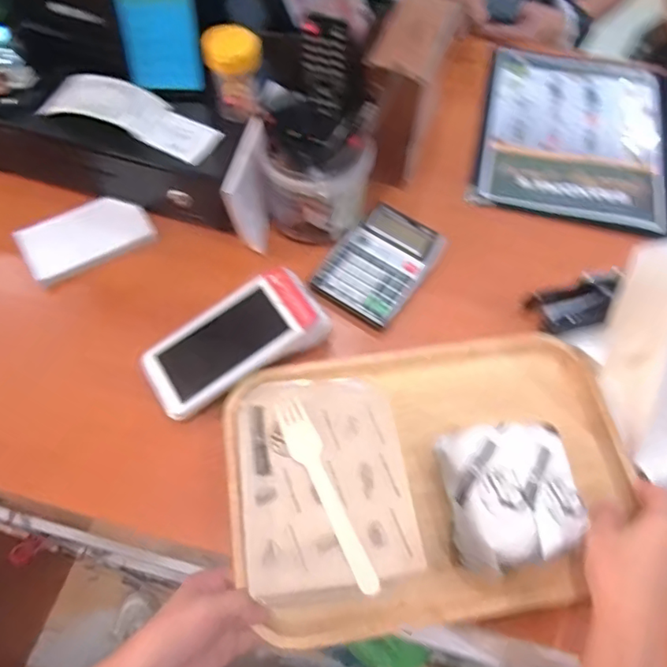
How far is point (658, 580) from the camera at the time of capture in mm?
364

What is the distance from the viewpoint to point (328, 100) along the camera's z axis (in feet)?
1.806

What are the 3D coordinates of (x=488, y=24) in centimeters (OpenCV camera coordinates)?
(22.5, -44.9, 80.3)

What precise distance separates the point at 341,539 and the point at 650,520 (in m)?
0.219

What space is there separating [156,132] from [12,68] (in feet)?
0.548

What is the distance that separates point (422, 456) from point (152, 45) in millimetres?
490

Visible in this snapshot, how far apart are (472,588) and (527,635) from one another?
2.13 inches

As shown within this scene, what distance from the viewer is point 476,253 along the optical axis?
651mm

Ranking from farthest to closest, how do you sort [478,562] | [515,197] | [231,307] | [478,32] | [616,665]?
[478,32] > [515,197] > [231,307] > [478,562] > [616,665]

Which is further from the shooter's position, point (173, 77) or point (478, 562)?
point (173, 77)

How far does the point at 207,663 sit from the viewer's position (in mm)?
414

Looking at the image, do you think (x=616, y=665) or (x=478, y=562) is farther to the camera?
(x=478, y=562)

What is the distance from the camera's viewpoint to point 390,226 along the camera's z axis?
60.2cm

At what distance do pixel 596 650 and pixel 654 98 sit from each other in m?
0.701

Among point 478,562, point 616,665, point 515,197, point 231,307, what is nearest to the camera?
point 616,665

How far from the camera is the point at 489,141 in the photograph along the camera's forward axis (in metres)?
0.705

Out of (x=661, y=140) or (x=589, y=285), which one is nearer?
(x=589, y=285)

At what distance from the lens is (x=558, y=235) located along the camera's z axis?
0.664 meters

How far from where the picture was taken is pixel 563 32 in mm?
836

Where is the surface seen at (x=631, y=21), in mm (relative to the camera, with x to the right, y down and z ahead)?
(666, -698, 1237)

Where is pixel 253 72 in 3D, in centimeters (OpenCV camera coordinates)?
(-7.8, -25.5, 53.9)

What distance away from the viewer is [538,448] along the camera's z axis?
18.00 inches

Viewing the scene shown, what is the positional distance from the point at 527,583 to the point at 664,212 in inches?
18.02
